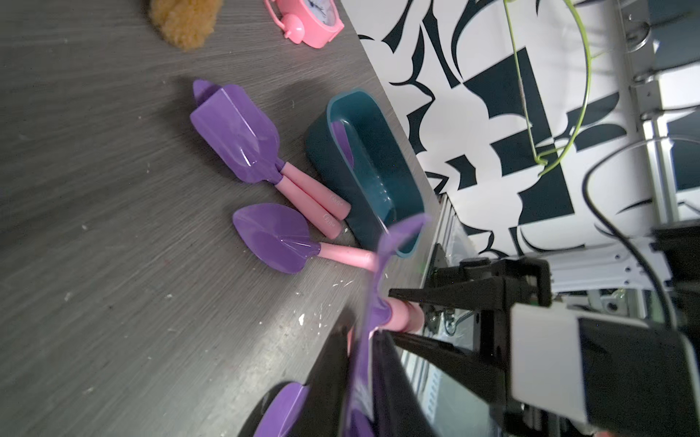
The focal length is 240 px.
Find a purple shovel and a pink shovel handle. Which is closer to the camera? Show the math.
Purple shovel: at (271, 226), depth ~ 26.4 cm
Pink shovel handle: at (324, 196), depth ~ 31.9 cm
Comparison: 26.4 < 31.9
Closer: purple shovel
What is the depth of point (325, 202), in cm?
31.9
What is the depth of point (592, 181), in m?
0.592
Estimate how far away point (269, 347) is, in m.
0.243
